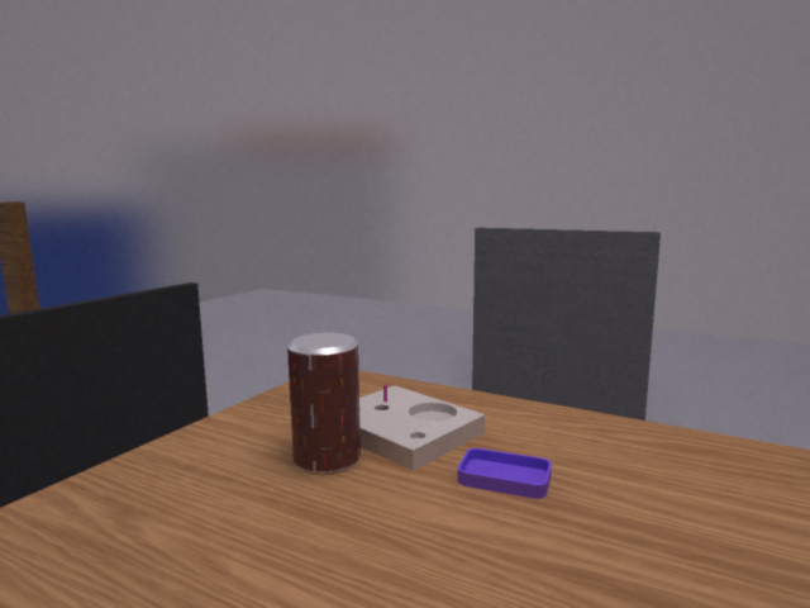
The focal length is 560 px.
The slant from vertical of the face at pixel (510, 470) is 88°.
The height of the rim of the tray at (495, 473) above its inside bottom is 1.1cm.
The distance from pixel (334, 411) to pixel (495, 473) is 16.0cm.
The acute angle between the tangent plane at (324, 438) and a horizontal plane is 90°.
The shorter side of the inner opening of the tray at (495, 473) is 4.8cm.
